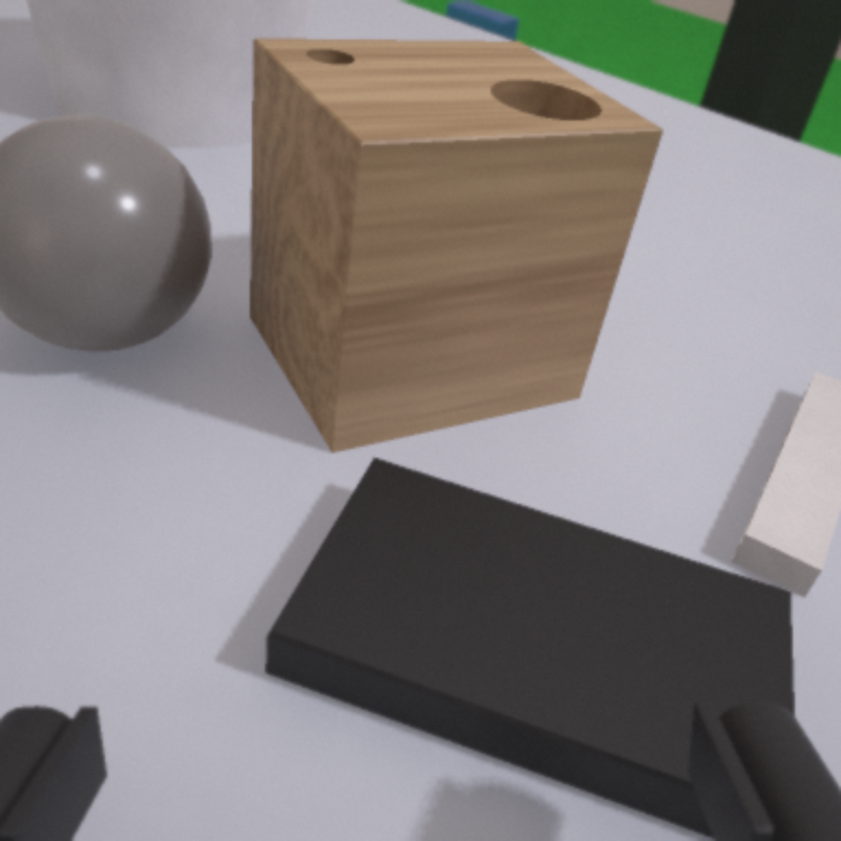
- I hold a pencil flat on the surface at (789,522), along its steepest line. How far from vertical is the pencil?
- 90 deg.
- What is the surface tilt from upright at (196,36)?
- 8 deg.
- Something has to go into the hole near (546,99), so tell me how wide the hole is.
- 1.0 in.
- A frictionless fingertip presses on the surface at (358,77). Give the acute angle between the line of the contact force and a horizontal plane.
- 89 deg.
